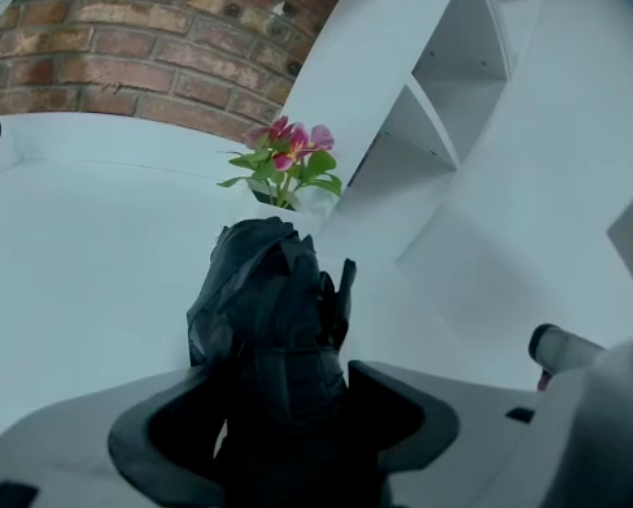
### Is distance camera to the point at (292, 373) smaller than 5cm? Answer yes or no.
No.

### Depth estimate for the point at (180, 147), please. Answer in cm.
Approximately 28.1cm.

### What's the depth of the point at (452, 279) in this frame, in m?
Approximately 0.502m.

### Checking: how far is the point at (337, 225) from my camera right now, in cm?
Approximately 45.7cm.

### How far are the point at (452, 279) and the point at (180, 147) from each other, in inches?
Approximately 27.9in.

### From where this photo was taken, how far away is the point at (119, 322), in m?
Approximately 0.099m.

